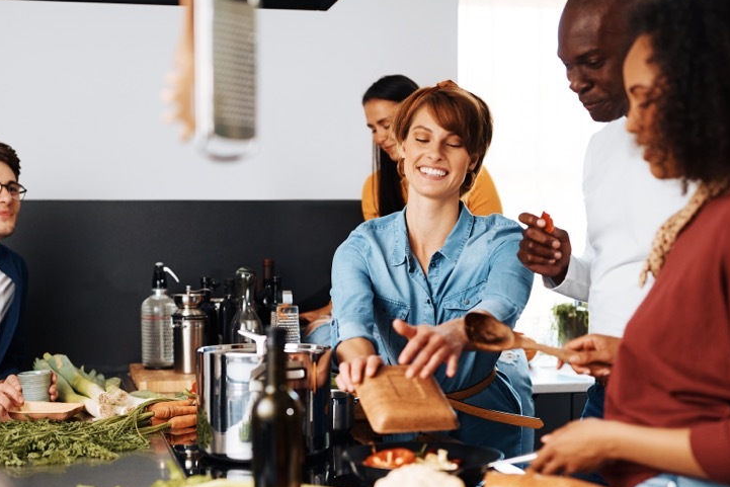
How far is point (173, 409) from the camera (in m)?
2.59
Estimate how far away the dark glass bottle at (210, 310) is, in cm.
375.0
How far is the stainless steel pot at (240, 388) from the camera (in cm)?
204.3
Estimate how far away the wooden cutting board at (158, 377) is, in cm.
338.7
